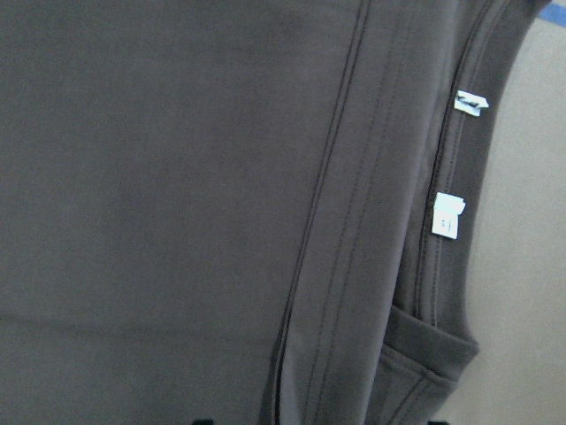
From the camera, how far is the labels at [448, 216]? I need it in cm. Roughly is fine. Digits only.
18
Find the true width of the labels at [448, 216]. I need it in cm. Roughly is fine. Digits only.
1
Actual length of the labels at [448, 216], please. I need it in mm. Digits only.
19
